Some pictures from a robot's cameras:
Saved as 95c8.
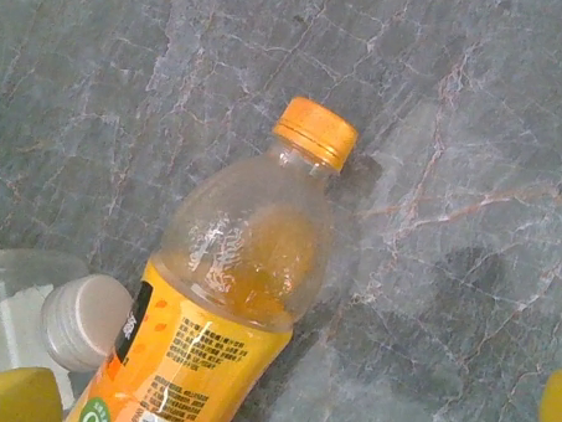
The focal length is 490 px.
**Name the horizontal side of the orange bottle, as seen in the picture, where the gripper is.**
Right.

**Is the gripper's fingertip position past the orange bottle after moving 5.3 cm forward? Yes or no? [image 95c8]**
No.

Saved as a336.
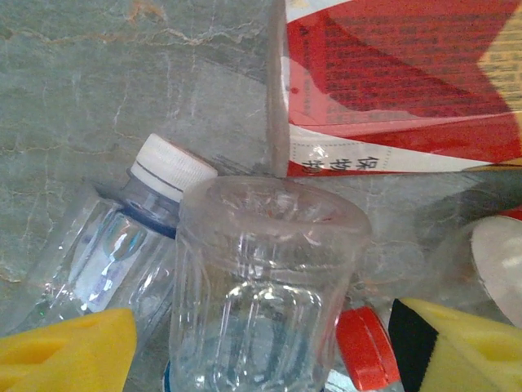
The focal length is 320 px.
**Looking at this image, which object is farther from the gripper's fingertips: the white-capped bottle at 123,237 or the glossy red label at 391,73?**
The glossy red label.

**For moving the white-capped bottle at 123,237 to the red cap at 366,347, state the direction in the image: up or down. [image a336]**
Down.

